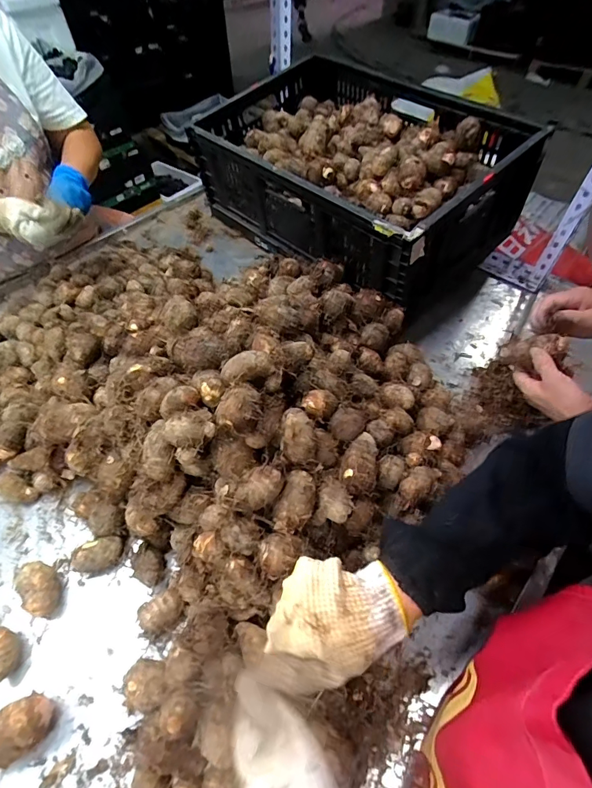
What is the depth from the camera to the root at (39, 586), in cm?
52.3
